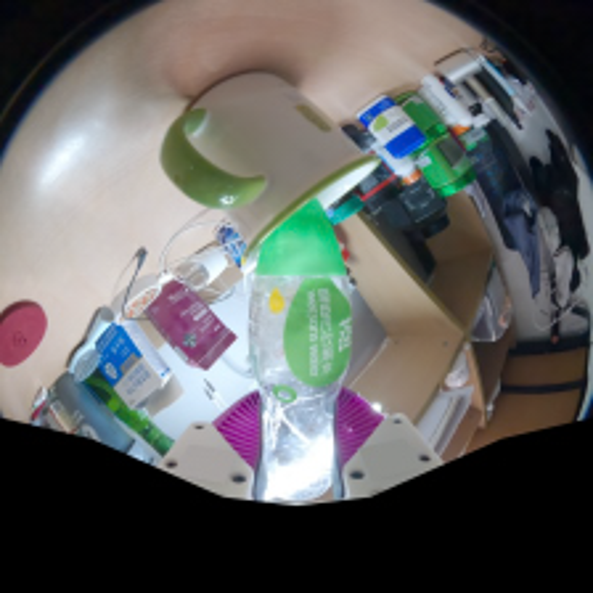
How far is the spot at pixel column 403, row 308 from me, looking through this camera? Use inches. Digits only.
19.9

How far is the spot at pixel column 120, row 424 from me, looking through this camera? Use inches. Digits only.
10.7

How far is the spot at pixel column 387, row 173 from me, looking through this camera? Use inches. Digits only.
14.0

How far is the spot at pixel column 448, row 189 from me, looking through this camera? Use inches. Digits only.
10.7

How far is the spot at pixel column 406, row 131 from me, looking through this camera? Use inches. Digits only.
8.6

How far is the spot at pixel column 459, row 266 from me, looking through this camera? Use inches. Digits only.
24.8

